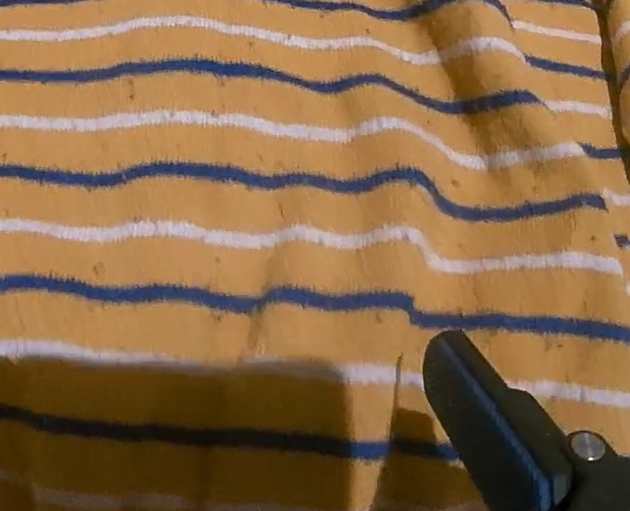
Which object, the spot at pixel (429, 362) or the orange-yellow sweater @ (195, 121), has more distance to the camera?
The orange-yellow sweater @ (195, 121).
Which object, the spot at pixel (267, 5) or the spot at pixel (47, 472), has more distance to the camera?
The spot at pixel (267, 5).
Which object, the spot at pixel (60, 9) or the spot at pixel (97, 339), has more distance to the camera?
The spot at pixel (60, 9).
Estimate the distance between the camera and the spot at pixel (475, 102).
15.5cm.
